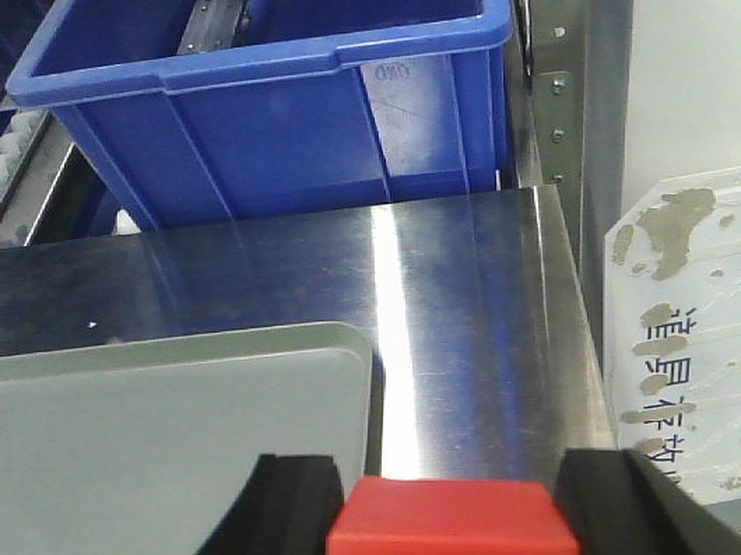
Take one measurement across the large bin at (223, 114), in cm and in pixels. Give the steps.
Physical size: about 32.2 cm
Edges: (56, 114), (505, 114)
Apparent size = 505 - 56 = 449 px
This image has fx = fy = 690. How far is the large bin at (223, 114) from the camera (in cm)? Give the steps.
Distance = focal length * physical size / apparent size = 690 * 32.2 / 449 = 49.5 cm
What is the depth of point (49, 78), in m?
0.475
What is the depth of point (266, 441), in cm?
40.5
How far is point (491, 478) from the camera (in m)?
0.369
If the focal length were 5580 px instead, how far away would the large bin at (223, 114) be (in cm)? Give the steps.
Distance = focal length * physical size / apparent size = 5580 * 32.2 / 449 = 400.2 cm
